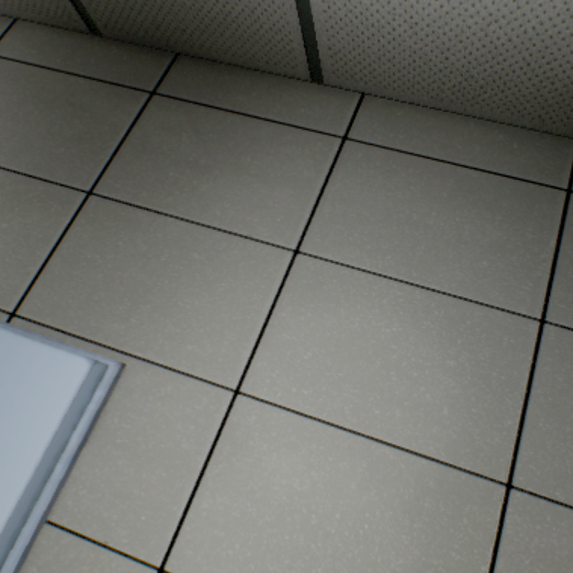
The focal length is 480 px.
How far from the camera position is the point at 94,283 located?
1.74 m

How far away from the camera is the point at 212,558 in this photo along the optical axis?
134 cm

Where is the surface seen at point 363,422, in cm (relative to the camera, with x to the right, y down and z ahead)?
(23, 39, 138)

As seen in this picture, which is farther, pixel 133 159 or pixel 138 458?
pixel 133 159

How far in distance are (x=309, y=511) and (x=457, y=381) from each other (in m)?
0.55

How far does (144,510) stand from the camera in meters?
1.43

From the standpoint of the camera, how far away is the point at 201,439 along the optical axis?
1467 millimetres

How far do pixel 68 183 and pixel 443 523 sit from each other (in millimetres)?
1713

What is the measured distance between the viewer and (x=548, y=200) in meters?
1.51

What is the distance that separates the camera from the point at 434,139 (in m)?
1.69

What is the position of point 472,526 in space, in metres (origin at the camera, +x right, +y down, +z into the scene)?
(0.49, 0.63, 1.22)

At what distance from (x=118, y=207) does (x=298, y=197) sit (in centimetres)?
65

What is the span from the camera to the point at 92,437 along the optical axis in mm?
1539

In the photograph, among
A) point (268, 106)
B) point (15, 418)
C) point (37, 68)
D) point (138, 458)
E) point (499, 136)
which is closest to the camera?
point (15, 418)

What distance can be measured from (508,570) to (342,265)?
0.97 meters

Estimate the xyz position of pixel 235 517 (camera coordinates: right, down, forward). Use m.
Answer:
(-0.13, 0.63, 1.37)

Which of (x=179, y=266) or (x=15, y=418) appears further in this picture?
(x=179, y=266)

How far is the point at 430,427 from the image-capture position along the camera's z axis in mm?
1336

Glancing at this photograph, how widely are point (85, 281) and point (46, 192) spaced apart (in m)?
0.43

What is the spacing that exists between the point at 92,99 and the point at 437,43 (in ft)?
4.53

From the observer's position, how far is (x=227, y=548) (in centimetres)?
134

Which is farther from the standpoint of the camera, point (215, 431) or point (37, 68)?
point (37, 68)

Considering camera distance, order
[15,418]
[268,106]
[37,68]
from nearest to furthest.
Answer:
[15,418] < [268,106] < [37,68]
